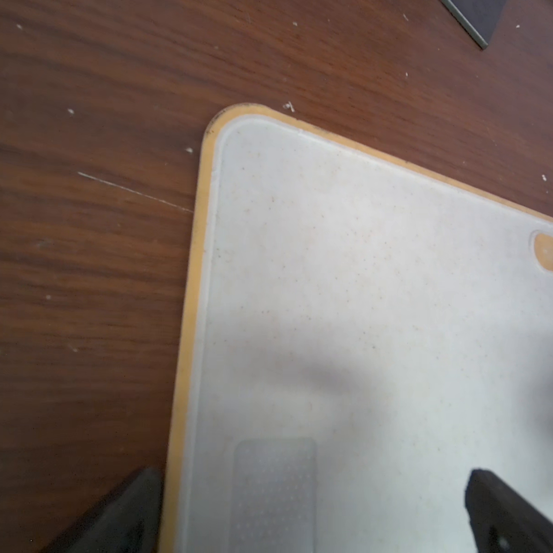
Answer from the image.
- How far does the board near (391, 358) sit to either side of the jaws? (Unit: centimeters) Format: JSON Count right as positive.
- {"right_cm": 3}
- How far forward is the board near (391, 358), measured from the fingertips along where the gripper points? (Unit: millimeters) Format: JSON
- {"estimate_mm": 49}
